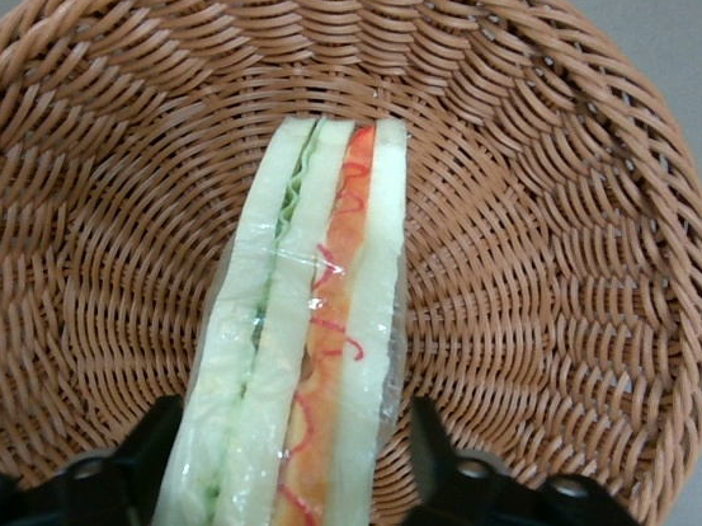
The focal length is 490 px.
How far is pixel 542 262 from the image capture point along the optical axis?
210 millimetres

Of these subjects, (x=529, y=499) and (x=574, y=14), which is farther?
(x=574, y=14)

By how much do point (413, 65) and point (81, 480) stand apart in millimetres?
166

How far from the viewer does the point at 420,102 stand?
0.20 m

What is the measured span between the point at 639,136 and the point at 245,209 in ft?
0.41

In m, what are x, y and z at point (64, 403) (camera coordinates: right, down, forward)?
(-0.129, 0.063, 0.217)

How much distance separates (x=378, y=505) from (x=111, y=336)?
0.15 meters

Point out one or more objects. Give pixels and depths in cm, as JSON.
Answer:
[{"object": "sandwich", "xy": [314, 324], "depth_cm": 13.4}]

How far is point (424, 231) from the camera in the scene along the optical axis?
203 millimetres

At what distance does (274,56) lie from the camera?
186 millimetres

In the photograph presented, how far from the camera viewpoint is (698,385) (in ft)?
0.57

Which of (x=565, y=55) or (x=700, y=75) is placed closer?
(x=565, y=55)

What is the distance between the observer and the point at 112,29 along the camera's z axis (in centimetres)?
15.7

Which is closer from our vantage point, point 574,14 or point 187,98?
point 574,14

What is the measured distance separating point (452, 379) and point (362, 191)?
0.10 metres

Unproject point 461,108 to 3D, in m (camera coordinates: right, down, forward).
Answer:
(0.043, -0.060, 0.191)

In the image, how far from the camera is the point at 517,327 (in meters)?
0.21

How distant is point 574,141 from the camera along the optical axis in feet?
0.56
